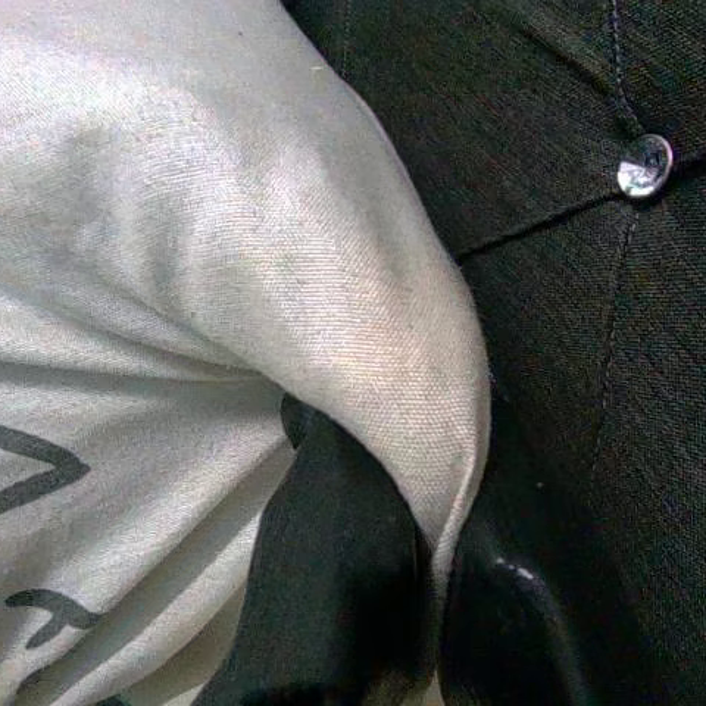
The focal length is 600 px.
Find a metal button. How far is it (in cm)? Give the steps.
Pixel: (646, 165)
Endpoints: (627, 153), (666, 182)
Size in pixels = sqrt((666 - 627)^2 + (182 - 153)^2) = 49 px
Real size ≈ 1.3 cm
Distance from the camera = focal length * real size / size in pixels = 600 * 1.3 / 49 = 15.9 cm
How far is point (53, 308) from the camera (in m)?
0.086
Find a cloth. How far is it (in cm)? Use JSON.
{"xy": [371, 339], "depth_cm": 6.2}
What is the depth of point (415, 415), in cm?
6.1
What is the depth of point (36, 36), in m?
0.082
